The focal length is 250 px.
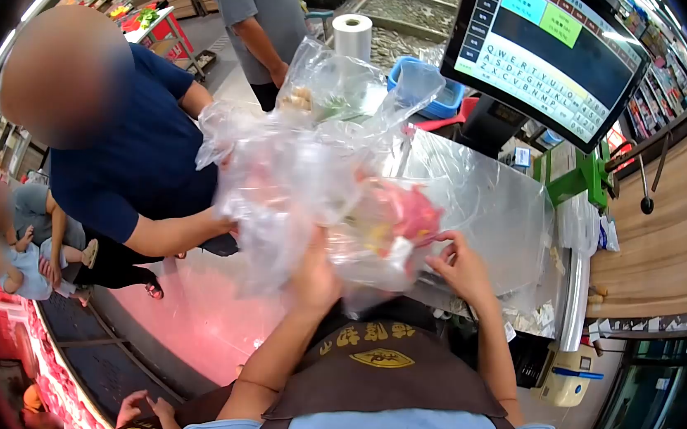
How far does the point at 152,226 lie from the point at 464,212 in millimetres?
622

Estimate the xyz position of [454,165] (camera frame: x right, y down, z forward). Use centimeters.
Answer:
(23.5, -10.4, 49.3)

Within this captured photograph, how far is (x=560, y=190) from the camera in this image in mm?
499

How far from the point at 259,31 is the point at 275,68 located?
0.177 metres

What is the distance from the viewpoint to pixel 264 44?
70.5 centimetres

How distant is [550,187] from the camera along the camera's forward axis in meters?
0.514

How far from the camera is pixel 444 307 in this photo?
1.849ft

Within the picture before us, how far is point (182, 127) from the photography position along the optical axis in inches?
17.62

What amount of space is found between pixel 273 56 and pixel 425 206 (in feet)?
2.609

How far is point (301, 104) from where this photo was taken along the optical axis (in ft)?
2.007

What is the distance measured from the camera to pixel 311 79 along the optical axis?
1.611ft

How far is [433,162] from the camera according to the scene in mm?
494

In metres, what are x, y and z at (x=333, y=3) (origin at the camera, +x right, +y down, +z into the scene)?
(-0.109, -2.149, 1.916)

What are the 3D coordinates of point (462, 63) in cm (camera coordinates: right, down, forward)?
(19.0, -24.3, 32.1)

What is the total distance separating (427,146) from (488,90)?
0.617ft

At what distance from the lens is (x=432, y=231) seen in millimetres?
379
